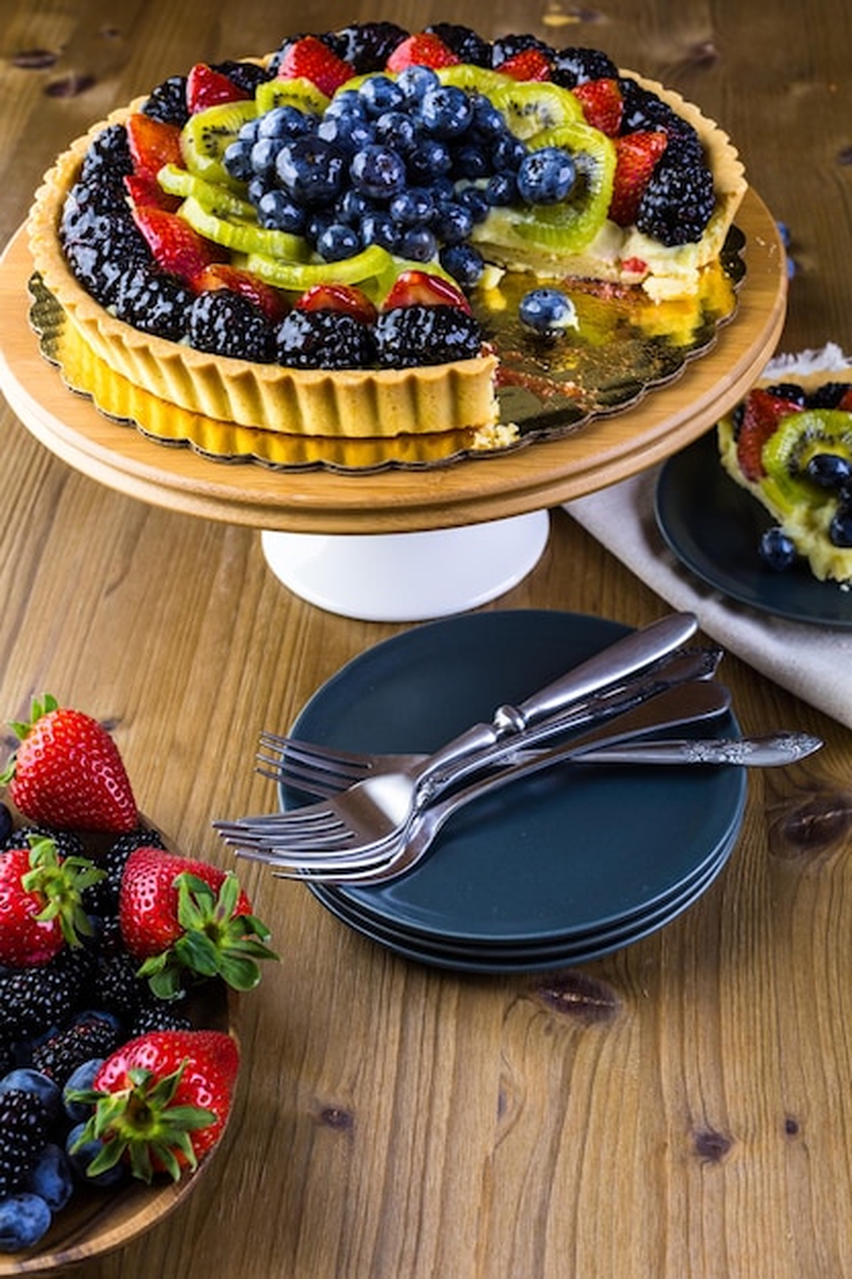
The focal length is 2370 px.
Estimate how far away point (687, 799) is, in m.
0.79
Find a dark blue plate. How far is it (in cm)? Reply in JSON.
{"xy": [536, 822], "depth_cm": 79.0}
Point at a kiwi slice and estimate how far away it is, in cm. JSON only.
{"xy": [242, 231], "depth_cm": 89.5}
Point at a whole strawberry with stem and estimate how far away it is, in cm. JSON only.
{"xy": [160, 1102], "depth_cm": 67.7}
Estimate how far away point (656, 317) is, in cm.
90.6
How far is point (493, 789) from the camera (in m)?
0.80
